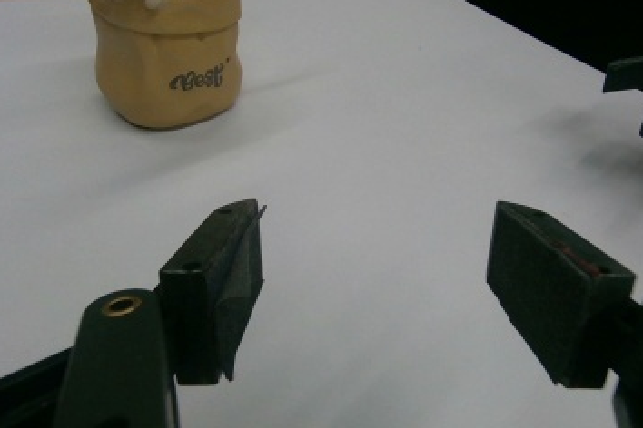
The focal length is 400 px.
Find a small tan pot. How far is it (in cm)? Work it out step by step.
Location: (168, 68)
Endpoints: (97, 60), (238, 60)
Span in the image = 238 − 97 = 141 px
Actual span ≈ 7.8 cm
Depth = focal length × actual span ÷ span in the image = 400 × 7.8 ÷ 141 = 22.1 cm
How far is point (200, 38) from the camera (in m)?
0.212
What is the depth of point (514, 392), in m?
0.175
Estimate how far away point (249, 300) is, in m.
0.084
